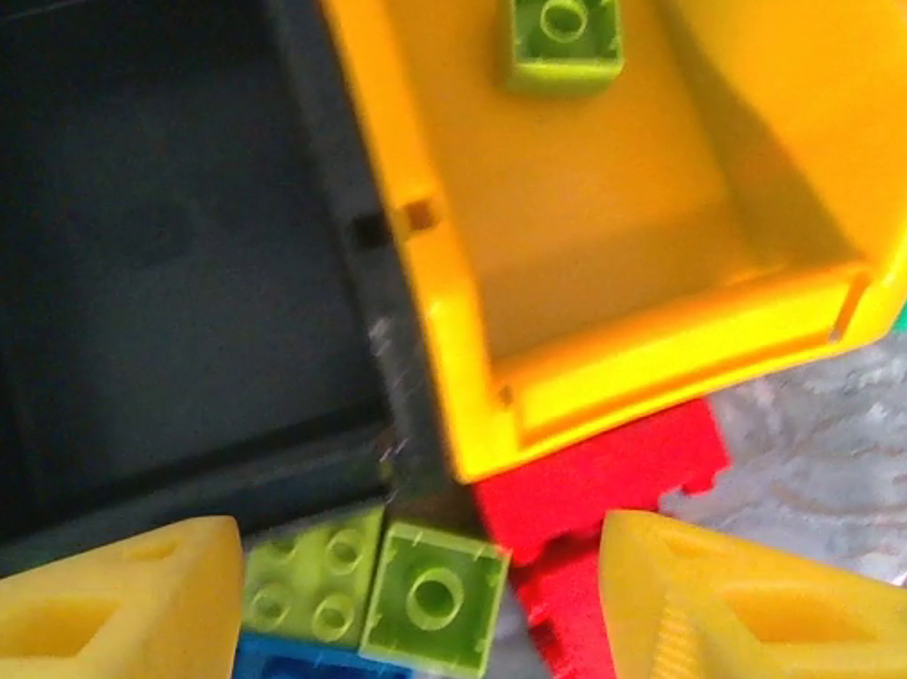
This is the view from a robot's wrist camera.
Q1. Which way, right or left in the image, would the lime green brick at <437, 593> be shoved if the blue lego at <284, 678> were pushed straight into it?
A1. right

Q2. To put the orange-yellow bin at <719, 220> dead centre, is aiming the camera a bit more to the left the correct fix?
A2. no

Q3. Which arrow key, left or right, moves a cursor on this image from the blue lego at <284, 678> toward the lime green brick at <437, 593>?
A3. right

